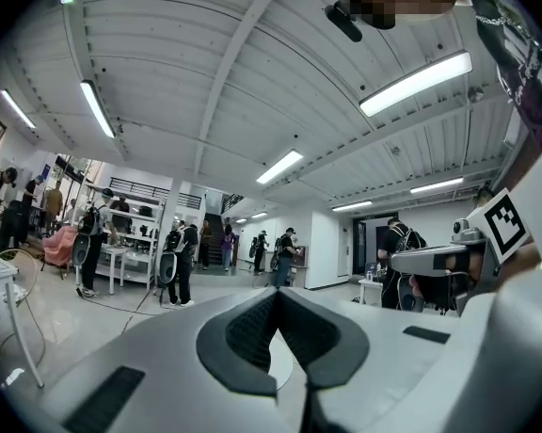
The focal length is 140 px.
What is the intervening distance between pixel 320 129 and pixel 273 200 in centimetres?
287.8

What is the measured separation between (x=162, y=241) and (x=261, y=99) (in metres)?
3.345

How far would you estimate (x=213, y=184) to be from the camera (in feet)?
11.851

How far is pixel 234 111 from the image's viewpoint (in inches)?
65.52

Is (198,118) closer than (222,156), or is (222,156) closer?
(198,118)

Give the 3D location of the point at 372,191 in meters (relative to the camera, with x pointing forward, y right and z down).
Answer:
(3.291, 2.723, -0.686)

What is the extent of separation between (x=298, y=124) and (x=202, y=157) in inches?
83.29

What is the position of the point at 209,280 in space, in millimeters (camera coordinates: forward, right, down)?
(3251, -1575, 1638)

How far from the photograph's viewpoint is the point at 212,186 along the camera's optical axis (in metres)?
3.601

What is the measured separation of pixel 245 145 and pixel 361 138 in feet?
6.353

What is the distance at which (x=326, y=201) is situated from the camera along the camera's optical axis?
4500mm

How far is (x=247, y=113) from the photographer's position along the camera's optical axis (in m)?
1.696

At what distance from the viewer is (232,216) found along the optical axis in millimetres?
5616

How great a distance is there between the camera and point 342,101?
4.319 feet

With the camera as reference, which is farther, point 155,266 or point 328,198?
point 328,198

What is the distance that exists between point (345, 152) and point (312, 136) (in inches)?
23.13

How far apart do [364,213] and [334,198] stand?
4.368 ft

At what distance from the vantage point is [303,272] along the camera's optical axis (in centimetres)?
370.8

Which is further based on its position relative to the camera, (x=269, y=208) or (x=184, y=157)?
(x=269, y=208)

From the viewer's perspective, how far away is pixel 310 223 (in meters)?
3.995

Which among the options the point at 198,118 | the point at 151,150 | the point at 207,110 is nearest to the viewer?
the point at 207,110

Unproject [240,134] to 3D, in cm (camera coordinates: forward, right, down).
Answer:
(210.0, -50.2, -134.6)

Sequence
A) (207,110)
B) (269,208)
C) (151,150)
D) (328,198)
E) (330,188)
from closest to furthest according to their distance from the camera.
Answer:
(207,110) < (151,150) < (330,188) < (328,198) < (269,208)
